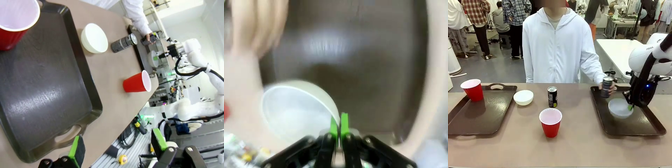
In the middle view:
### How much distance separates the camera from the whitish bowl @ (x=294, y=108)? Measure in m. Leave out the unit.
0.163

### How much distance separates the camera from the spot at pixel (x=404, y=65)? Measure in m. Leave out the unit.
0.189

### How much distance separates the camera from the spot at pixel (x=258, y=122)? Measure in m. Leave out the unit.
0.294

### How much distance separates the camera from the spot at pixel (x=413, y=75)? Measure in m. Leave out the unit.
0.193

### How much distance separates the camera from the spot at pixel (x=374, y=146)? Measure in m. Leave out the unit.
0.091

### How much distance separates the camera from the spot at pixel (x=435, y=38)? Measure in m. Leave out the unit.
0.162

